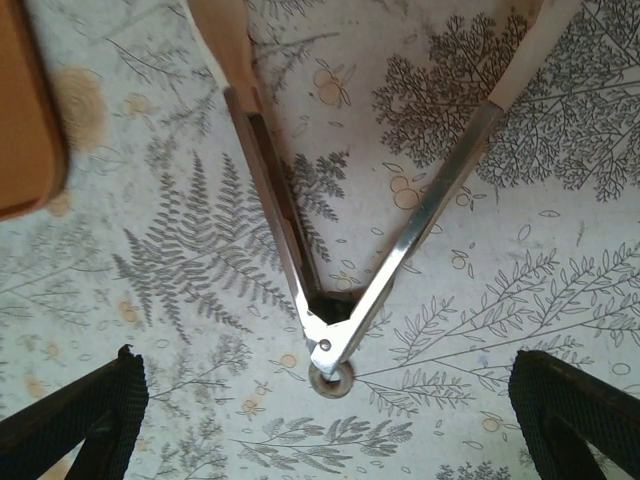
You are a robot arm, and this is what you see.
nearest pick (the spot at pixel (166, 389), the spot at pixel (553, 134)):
the spot at pixel (553, 134)
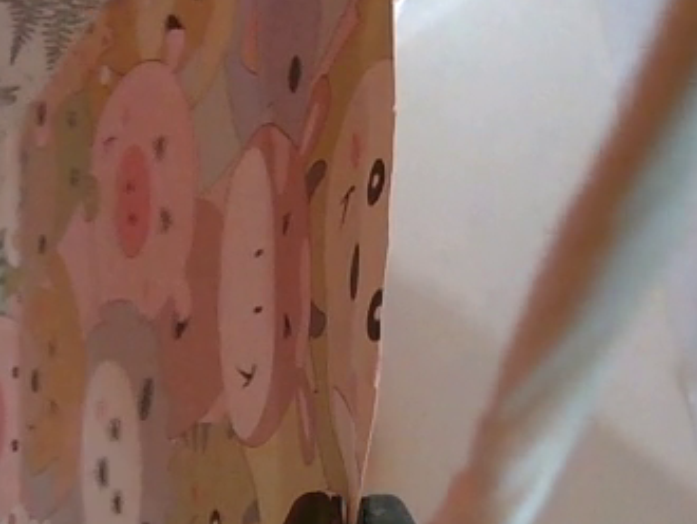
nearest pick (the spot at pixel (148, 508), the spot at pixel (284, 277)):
the spot at pixel (284, 277)
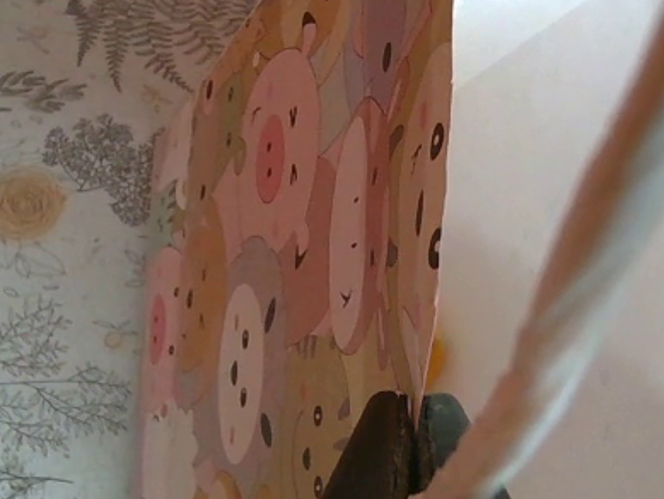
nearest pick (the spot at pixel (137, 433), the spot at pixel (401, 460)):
the spot at pixel (401, 460)
